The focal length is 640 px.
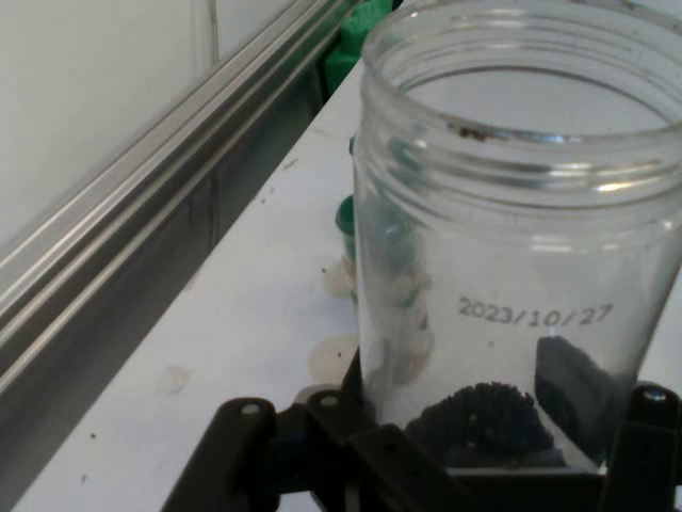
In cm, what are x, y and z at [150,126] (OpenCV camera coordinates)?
(-20.0, -13.5, 68.0)

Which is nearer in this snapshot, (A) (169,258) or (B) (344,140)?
(B) (344,140)

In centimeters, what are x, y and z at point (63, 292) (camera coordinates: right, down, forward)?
(-21.3, 2.9, 49.7)

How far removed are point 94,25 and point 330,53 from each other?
1.296 feet

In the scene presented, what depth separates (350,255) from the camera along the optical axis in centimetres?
31.0

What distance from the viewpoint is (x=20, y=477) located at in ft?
1.826

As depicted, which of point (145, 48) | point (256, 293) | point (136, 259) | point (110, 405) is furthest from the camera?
point (145, 48)

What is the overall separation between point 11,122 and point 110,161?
0.346 feet

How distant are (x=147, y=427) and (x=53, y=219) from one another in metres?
0.270

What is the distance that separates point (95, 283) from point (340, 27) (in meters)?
0.558

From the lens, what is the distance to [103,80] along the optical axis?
2.097 feet

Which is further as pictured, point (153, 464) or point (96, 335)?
point (96, 335)

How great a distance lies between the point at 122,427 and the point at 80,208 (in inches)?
10.46

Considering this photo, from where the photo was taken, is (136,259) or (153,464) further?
(136,259)

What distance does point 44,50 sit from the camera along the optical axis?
0.571 metres

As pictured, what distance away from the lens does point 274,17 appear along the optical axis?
0.876m

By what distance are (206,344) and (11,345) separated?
14.8cm

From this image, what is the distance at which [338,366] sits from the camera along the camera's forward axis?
1.203ft

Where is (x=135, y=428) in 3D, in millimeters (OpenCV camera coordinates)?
(-113, 95, 356)

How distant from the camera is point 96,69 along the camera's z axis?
62.9 centimetres

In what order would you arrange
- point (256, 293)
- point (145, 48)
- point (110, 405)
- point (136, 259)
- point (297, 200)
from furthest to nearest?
point (145, 48)
point (136, 259)
point (297, 200)
point (256, 293)
point (110, 405)

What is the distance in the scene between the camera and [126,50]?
66.4cm

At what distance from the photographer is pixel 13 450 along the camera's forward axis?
54.5 cm
